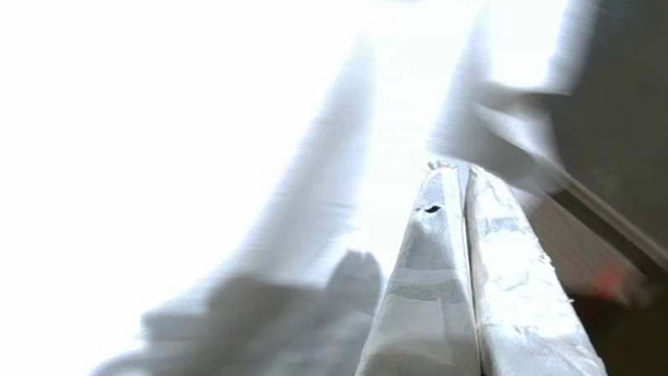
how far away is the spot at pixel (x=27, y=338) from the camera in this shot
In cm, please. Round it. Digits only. 19
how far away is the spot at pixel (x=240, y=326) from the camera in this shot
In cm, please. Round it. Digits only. 23
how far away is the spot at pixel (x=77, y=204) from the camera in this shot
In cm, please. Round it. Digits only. 19
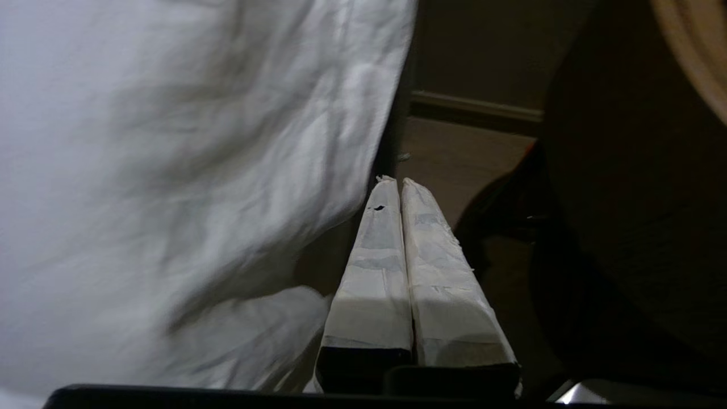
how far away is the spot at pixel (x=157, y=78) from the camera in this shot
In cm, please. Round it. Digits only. 13
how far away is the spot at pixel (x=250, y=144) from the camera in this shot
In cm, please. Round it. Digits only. 16
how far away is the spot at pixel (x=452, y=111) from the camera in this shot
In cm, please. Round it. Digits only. 84
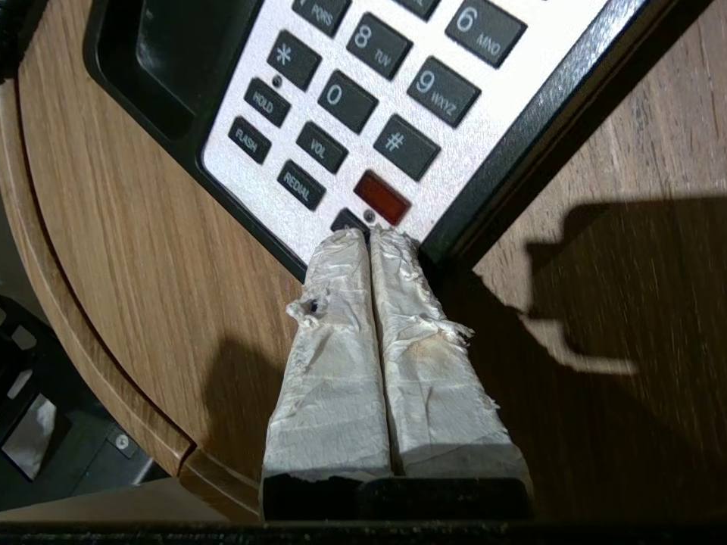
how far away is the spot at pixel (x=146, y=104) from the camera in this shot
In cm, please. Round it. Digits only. 17
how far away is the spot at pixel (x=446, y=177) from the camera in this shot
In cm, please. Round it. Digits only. 12
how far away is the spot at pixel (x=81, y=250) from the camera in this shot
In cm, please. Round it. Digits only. 23
